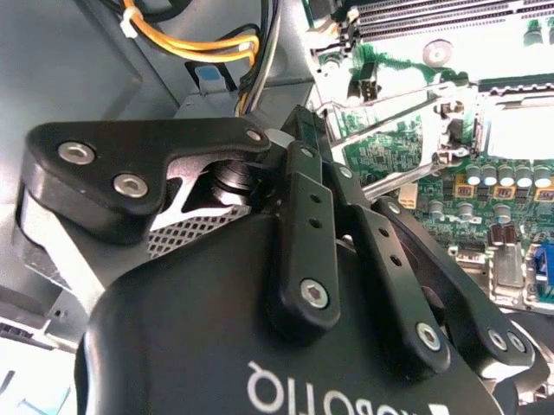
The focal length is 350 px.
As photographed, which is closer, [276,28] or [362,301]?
[362,301]

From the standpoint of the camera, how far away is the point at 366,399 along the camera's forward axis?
2.52 inches

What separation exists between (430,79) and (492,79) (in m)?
0.023

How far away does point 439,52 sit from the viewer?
134mm

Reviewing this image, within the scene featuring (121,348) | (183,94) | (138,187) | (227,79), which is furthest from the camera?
(183,94)

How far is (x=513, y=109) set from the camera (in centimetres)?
13.7

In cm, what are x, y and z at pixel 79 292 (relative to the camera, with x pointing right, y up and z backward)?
(-4.1, -1.8, -7.1)

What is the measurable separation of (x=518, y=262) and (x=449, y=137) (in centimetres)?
10.7

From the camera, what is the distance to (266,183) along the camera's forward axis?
0.409 feet

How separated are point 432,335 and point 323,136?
3.98 inches

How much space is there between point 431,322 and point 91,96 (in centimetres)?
17.6

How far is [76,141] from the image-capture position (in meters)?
0.080

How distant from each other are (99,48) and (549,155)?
0.218 meters

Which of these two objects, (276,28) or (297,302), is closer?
(297,302)

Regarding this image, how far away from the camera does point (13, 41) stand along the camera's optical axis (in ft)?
0.453

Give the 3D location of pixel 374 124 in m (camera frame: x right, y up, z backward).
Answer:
(0.051, 0.042, -0.175)

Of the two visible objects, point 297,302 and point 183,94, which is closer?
point 297,302

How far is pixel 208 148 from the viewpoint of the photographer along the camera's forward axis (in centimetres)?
10.2

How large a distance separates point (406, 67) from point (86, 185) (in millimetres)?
131

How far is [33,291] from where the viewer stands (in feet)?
0.472

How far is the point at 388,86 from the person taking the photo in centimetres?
15.4

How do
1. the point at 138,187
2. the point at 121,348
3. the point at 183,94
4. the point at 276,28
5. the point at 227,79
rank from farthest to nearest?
the point at 183,94, the point at 227,79, the point at 276,28, the point at 138,187, the point at 121,348

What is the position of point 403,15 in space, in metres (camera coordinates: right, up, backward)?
(0.046, 0.068, -0.122)
